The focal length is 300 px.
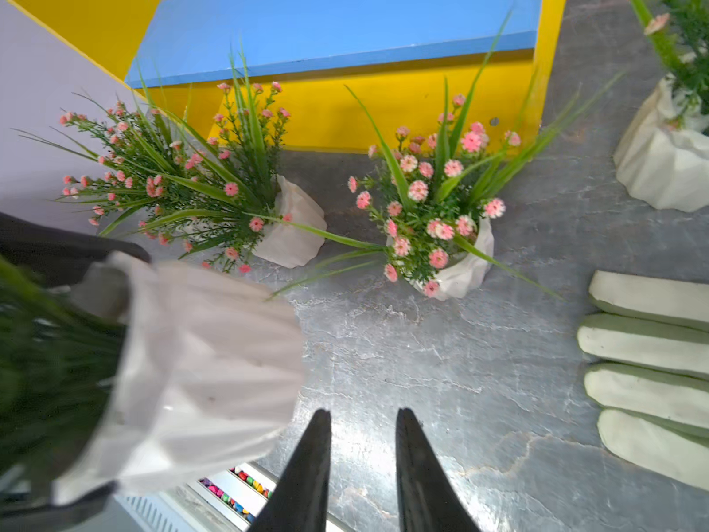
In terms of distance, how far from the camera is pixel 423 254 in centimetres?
18.3

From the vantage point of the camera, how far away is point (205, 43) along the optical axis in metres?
0.33

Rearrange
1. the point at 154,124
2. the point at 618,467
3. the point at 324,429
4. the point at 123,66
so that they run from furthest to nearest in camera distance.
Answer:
1. the point at 123,66
2. the point at 154,124
3. the point at 618,467
4. the point at 324,429

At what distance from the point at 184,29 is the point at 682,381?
583mm

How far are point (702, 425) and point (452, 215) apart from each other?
0.23 metres

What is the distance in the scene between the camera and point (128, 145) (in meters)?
0.32

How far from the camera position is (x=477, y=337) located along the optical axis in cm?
28.3

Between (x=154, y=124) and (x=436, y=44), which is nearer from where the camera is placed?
(x=436, y=44)

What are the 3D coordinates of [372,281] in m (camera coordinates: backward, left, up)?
(-0.341, -0.021, -0.016)

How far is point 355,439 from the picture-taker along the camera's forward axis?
307 mm

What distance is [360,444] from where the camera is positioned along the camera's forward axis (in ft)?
1.00

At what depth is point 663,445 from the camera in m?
0.21

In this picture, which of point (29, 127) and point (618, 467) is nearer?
point (618, 467)

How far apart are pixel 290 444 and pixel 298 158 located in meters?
0.34

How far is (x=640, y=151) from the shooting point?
0.735ft

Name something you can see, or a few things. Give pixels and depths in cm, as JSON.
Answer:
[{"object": "pale work glove", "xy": [668, 367], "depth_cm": 21.8}]

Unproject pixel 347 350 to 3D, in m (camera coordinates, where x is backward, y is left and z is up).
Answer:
(-0.333, 0.007, -0.087)

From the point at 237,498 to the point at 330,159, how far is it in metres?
0.40
